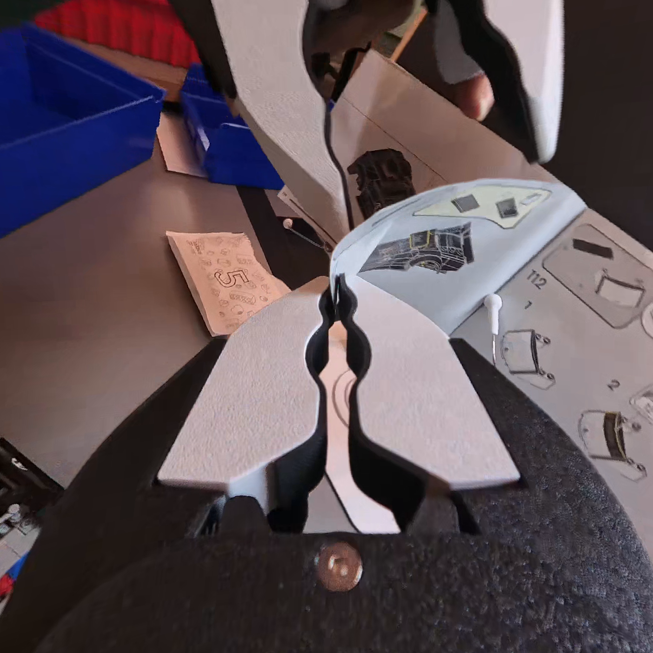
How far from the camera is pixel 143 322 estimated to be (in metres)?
0.384

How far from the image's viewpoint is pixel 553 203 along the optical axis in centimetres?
20.0

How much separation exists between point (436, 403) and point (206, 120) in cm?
76.0

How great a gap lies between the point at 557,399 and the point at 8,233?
513 mm

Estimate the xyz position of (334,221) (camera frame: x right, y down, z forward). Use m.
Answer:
(0.003, -0.035, 0.119)

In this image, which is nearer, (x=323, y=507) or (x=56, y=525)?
(x=56, y=525)

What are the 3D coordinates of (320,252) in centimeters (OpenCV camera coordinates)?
(-0.8, -11.7, 57.0)

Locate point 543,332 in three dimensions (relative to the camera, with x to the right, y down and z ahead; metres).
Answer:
(0.126, 0.002, 0.214)

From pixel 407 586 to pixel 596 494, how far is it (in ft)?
0.121

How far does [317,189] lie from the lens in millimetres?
113

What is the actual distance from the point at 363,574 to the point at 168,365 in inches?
13.74

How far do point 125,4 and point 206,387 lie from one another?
0.783m

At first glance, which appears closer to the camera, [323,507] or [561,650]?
[561,650]

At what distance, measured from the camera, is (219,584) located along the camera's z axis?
0.051 m

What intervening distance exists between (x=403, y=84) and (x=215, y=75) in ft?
0.656

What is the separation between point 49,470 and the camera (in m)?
0.283

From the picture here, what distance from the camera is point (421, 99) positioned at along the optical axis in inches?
9.81

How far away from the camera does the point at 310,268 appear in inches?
21.06

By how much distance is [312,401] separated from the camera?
80 mm

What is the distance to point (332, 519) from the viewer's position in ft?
1.080
